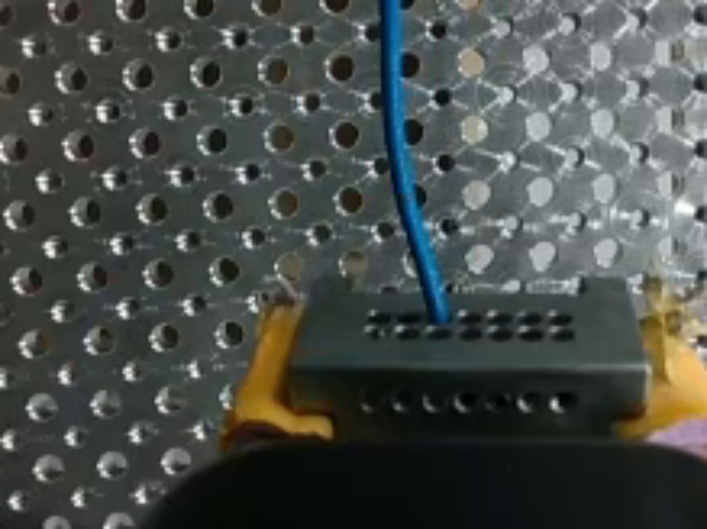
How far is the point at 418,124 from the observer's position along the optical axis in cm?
31.5

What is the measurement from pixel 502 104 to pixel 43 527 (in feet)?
0.67

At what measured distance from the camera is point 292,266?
320 mm

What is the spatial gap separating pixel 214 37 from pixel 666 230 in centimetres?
15.7

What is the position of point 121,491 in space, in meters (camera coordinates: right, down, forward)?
(-0.077, 0.076, 0.336)

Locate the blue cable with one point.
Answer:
(398, 79)

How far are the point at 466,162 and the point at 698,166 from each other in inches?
2.96

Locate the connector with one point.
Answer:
[463, 346]

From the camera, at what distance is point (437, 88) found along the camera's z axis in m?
0.31

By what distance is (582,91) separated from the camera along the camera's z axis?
30.4 cm

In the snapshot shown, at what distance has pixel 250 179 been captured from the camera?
32.2 cm

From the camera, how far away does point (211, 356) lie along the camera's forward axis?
0.33 metres

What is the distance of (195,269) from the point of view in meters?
0.32

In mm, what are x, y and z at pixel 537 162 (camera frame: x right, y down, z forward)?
(59, -33, 309)

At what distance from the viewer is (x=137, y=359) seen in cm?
32.7

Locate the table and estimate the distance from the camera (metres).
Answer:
(27, 127), 0.324 metres

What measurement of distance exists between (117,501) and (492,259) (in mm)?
149
